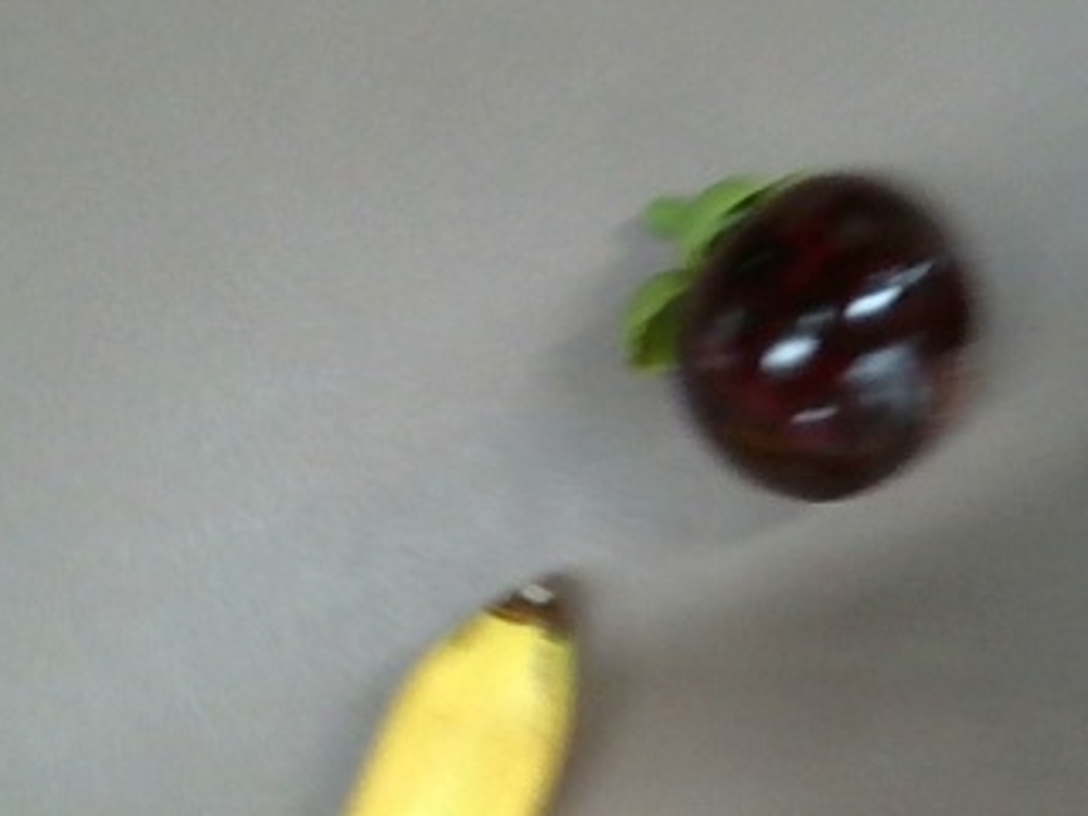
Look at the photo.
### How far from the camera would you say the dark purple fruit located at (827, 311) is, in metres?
The distance between the lens and the dark purple fruit located at (827, 311) is 0.237 m.

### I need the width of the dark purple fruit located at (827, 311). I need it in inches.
The span of the dark purple fruit located at (827, 311) from edge to edge is 2.3 in.

